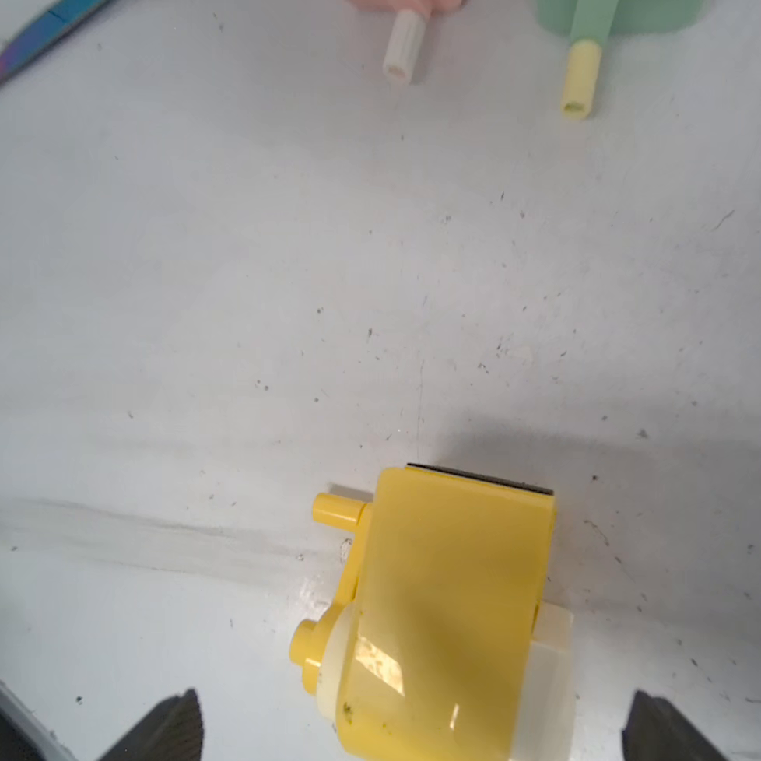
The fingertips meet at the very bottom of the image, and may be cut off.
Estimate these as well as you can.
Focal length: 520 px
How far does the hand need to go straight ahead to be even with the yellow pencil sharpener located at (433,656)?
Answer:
~1.5 inches
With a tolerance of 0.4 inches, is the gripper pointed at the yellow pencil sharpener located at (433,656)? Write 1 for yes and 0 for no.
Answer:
0
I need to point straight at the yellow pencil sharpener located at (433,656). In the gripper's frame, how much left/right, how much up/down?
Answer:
0.2 inches to the right, then 1.0 inches down
